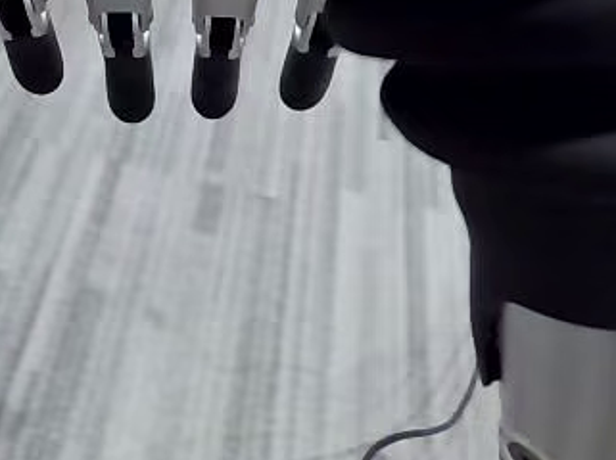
**From the camera's point of view, which is nearer: the spot at pixel (200, 14) or the spot at pixel (367, 328)?**
The spot at pixel (200, 14).

**Please report the distance between the lens and the spot at pixel (413, 129). (Unit: centimeters)**
6.9 cm.

**Distance of the spot at pixel (71, 355) from the lens, in centimeters?**
55.5 cm.

